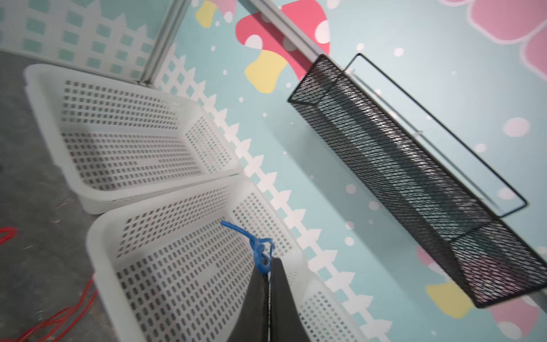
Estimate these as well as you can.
What's the z-distance of the spot at pixel (484, 139) from the camera? Use m.
around 0.347 m
So how far away from us is the spot at pixel (144, 68) in this picture? Use m.
around 0.687 m
Quick one: the spot at pixel (183, 264) nearer the lens than the spot at pixel (349, 254)? Answer yes or no.
yes
Camera distance of the spot at pixel (159, 270)? Use m.
around 0.328 m
I'm trying to tell which is farther from the camera, the spot at pixel (127, 103) or the spot at pixel (495, 289).
the spot at pixel (127, 103)
How far from the spot at pixel (484, 139) is the spot at pixel (127, 103)? Use m.
around 0.723 m
